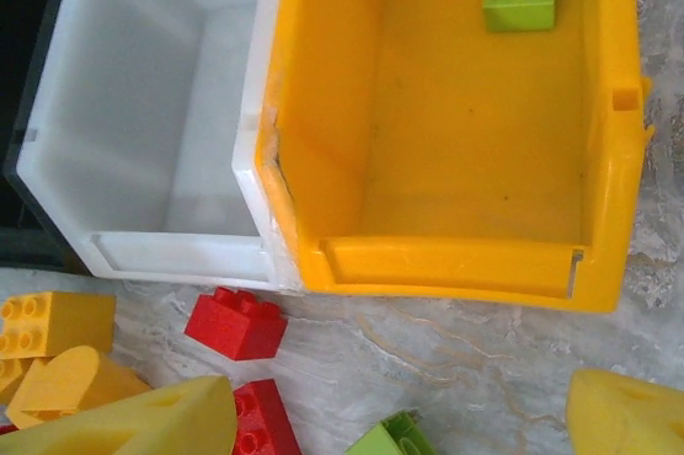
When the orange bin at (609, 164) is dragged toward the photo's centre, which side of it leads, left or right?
left
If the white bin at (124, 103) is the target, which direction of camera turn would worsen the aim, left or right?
right
